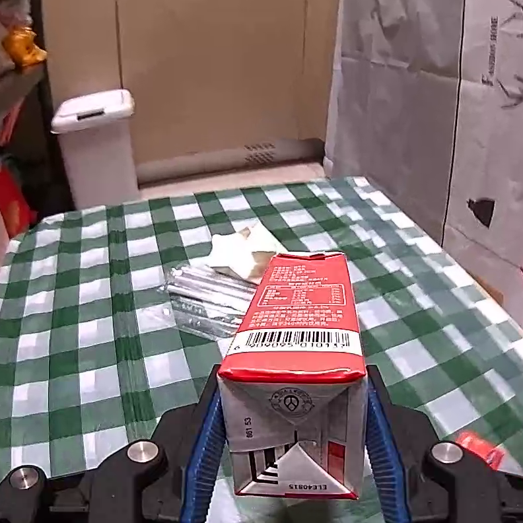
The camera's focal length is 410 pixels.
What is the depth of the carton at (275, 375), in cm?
10.2
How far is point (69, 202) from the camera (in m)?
0.897
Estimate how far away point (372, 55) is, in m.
0.885
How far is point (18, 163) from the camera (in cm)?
87.9
